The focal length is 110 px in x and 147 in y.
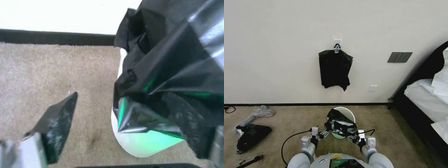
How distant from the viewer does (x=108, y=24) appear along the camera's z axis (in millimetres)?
560

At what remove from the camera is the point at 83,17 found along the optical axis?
20.40 inches

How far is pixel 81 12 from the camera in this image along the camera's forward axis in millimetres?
500

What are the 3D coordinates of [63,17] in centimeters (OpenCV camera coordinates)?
(-21.5, -22.8, 50.0)

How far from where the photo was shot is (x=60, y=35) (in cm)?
53.5

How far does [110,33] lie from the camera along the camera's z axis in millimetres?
601

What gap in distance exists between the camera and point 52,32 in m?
0.53

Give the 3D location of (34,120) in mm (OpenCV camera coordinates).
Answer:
(-245, 86, 353)

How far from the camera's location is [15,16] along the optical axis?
1.516 feet

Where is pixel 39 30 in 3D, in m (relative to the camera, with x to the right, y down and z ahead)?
(-0.335, -0.188, 0.513)

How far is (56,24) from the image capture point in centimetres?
51.7

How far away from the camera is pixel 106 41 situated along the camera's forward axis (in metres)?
0.60
